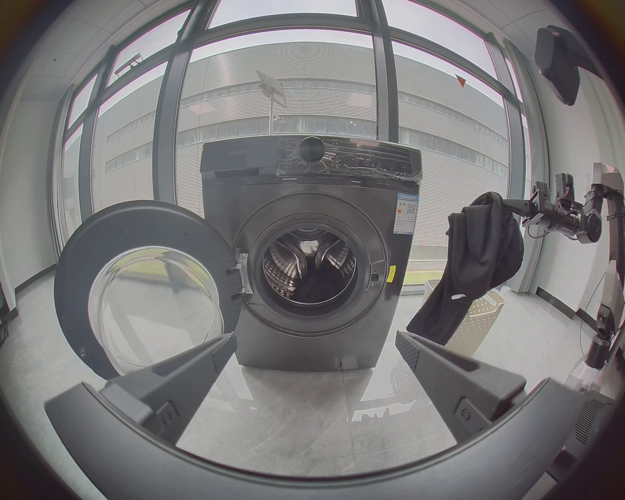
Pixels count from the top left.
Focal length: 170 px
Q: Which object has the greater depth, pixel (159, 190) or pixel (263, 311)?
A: Pixel (159, 190).
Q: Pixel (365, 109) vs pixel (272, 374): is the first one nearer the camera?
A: Nope.
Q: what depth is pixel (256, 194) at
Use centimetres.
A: 40.2 cm.
